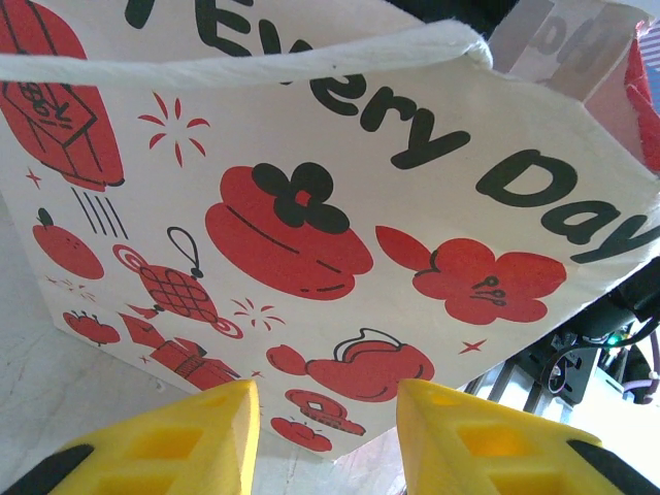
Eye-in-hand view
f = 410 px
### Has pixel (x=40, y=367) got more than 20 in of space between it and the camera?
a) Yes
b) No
b) No

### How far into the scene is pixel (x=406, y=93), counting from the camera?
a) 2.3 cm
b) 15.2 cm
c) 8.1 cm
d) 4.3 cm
c) 8.1 cm

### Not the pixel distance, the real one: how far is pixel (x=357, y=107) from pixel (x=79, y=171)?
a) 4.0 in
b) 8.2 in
a) 4.0 in

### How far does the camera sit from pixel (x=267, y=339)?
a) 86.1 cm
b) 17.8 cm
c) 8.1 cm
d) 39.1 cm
b) 17.8 cm

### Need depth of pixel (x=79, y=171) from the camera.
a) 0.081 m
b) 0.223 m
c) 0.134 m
c) 0.134 m

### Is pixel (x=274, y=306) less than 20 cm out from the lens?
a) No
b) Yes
b) Yes

